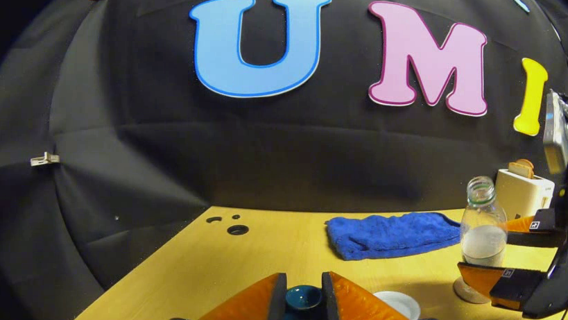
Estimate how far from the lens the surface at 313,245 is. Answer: About 43.0 centimetres
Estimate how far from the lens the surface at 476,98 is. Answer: About 36.2 centimetres
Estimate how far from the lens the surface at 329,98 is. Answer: About 43.7 centimetres
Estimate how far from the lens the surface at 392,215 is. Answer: About 52.3 centimetres
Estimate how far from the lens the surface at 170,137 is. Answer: About 51.7 centimetres
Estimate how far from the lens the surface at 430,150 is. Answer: About 44.4 centimetres
